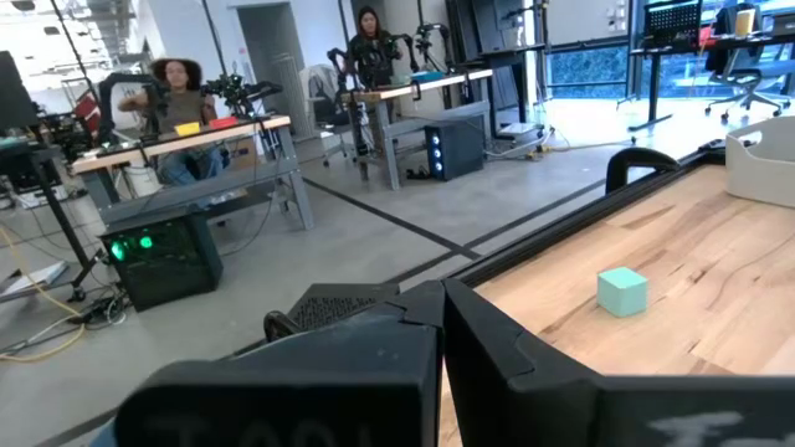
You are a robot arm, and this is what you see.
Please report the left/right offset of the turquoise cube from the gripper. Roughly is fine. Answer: right by 7 inches
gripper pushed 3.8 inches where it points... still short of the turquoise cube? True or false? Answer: true
